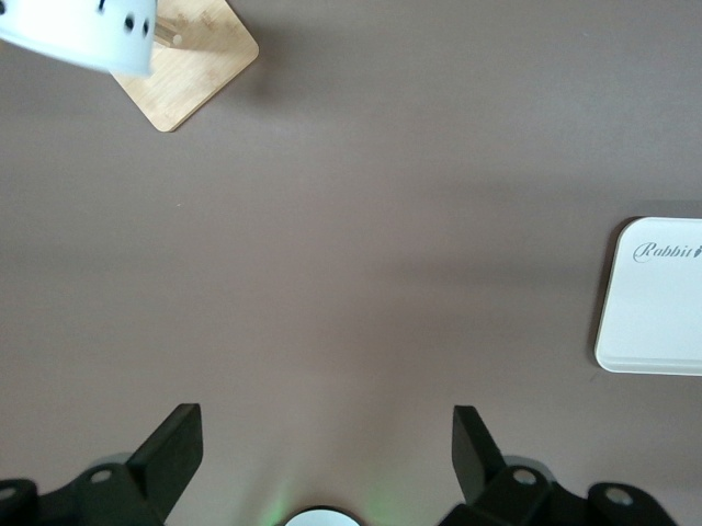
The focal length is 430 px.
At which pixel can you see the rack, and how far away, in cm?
[197, 71], 50.2 cm

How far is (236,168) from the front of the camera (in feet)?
1.77

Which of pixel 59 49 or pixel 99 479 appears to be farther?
pixel 59 49

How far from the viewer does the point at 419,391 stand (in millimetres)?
625

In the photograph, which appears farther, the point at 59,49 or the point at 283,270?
the point at 283,270

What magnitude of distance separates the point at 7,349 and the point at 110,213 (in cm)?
27.7

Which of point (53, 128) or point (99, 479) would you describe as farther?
point (53, 128)

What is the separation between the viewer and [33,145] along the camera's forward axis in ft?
1.77

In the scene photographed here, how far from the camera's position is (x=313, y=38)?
49.6 cm

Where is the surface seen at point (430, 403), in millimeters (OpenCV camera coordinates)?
(113, 202, 631)

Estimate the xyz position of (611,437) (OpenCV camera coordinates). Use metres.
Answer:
(0.390, 0.258, 0.639)

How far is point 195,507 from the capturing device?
0.70 meters

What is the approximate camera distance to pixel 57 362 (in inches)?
24.69

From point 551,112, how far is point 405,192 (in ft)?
0.65

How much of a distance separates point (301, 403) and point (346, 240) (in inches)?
10.25

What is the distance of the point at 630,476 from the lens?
658 mm

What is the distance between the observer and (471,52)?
49.5cm

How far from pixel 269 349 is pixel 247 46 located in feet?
1.29
